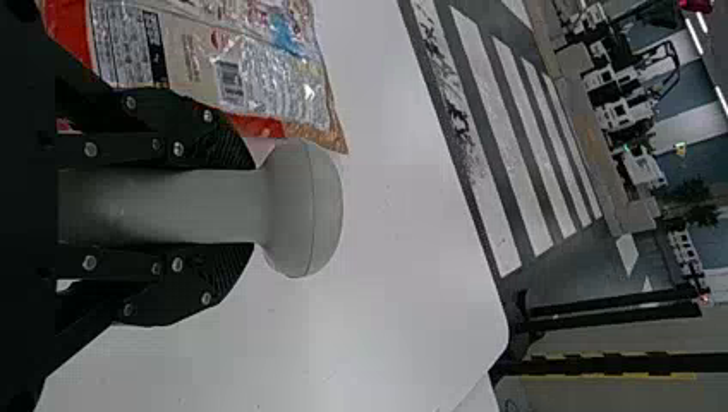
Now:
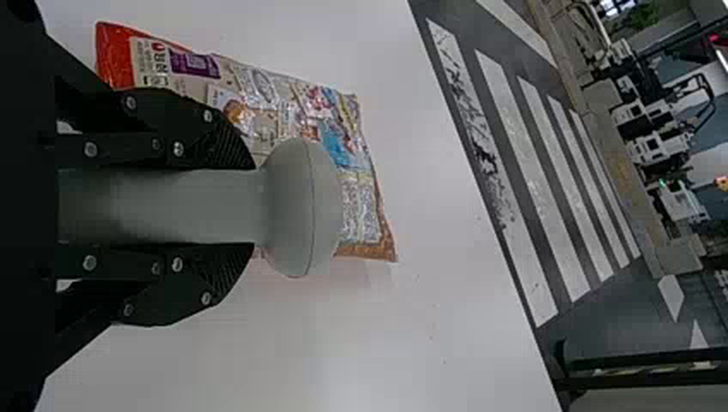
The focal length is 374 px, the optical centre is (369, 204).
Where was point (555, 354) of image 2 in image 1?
[517, 303]
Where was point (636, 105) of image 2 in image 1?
[606, 71]
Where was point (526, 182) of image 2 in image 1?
[496, 142]
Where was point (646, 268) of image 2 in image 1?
[606, 227]
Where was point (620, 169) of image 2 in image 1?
[588, 133]
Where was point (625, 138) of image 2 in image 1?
[595, 104]
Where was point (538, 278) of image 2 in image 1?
[504, 233]
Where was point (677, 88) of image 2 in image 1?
[646, 55]
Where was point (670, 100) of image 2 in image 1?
[639, 67]
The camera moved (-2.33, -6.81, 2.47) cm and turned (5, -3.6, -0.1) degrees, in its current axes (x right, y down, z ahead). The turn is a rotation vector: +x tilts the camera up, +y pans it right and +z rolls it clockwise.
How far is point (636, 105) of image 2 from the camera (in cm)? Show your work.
Same point in image 1: (606, 71)
Lens distortion: small
Without the rotation = (606, 71) rotated by (-5, 3.6, 0.1) degrees = (633, 102)
Parallax in x = 633 - 636 = -3 px, too small to triangulate
Depth by eye ~ 753.8 cm
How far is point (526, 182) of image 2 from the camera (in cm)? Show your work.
Same point in image 1: (496, 142)
Lens distortion: small
Without the rotation = (496, 142) rotated by (-5, 3.6, 0.1) degrees = (521, 174)
Parallax in y = 174 - 182 = -8 px, too small to triangulate
Depth by eye ~ 297.6 cm
